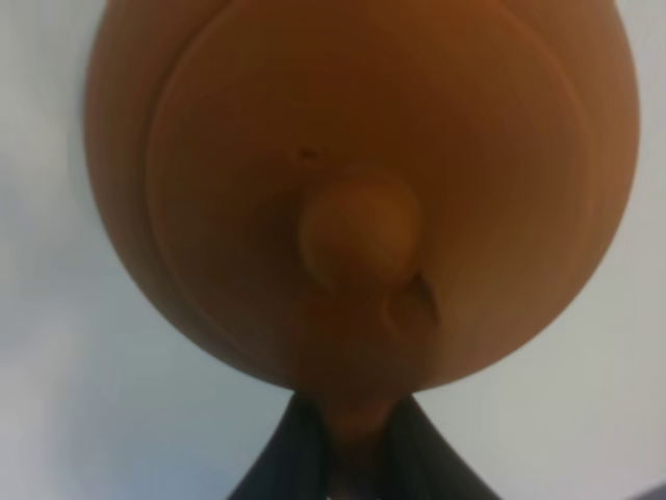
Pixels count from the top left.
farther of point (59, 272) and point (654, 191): Point (59, 272).
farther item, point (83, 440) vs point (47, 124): Point (83, 440).
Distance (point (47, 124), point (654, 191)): 25 centimetres.
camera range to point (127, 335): 30 centimetres.
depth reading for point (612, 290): 27 centimetres.
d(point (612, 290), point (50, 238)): 24 centimetres.
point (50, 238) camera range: 29 centimetres.
